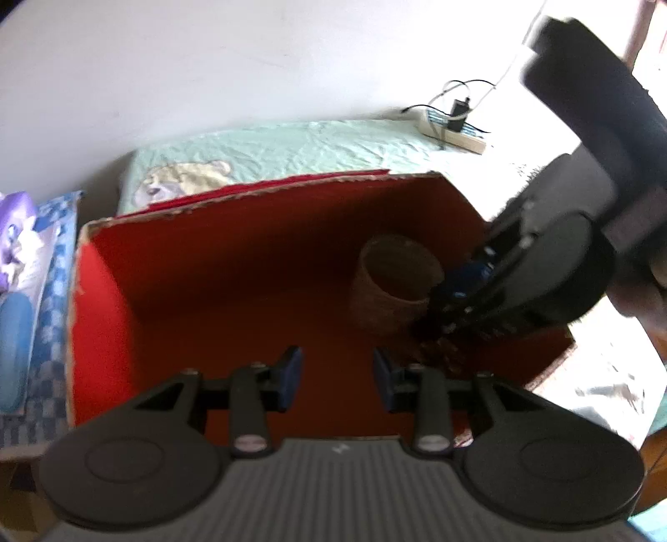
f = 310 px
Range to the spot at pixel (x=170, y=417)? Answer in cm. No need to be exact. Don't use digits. Six centimetres
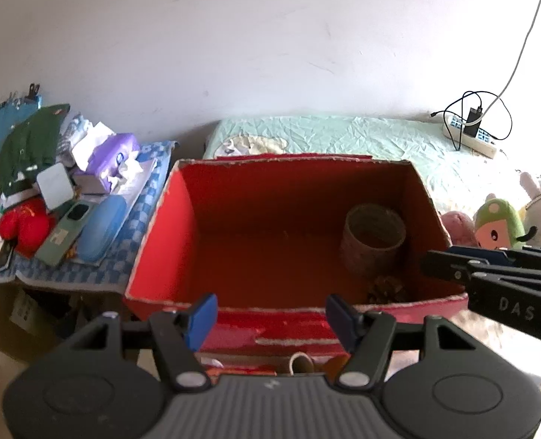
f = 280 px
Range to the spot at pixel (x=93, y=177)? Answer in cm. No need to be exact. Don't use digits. Forty-seven centimetres
